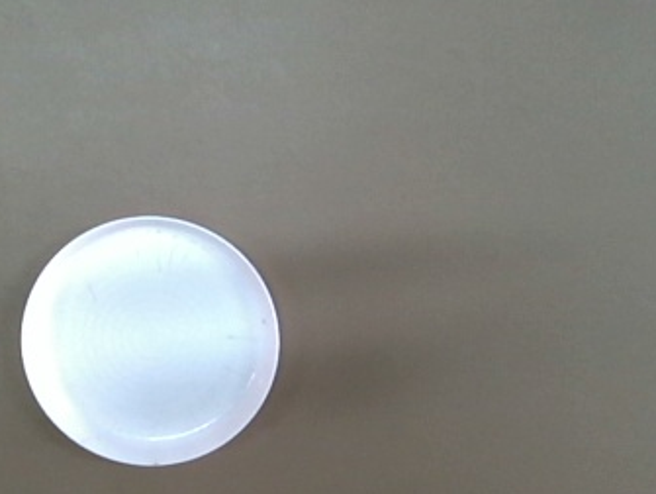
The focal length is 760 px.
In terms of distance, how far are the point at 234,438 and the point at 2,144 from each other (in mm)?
269

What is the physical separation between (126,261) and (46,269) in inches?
2.25

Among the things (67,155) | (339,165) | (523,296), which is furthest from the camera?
(523,296)

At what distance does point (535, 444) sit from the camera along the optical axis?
609 mm

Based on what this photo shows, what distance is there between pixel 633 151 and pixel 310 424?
30.8 centimetres

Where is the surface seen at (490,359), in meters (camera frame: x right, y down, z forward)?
(0.121, 0.086, 0.594)

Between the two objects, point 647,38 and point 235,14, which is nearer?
point 235,14

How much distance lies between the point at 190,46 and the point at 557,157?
275mm

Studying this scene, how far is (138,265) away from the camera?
0.54 metres

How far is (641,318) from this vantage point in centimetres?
61.0

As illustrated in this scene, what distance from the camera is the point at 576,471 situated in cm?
61.8

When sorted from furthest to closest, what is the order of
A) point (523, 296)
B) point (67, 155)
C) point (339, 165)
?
point (523, 296) > point (339, 165) > point (67, 155)

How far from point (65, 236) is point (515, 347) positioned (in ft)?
1.14

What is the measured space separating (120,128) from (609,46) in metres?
0.35

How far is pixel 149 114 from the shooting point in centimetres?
52.8

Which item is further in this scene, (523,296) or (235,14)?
(523,296)

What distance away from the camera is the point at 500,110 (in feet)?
1.87

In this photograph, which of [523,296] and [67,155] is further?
[523,296]

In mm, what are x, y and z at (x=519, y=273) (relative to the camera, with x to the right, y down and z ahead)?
(140, 21, 589)

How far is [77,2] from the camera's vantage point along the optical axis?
0.51 meters

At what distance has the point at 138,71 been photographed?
1.714ft

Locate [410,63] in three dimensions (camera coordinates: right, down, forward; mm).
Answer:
(55, -127, 555)

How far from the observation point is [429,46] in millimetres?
556
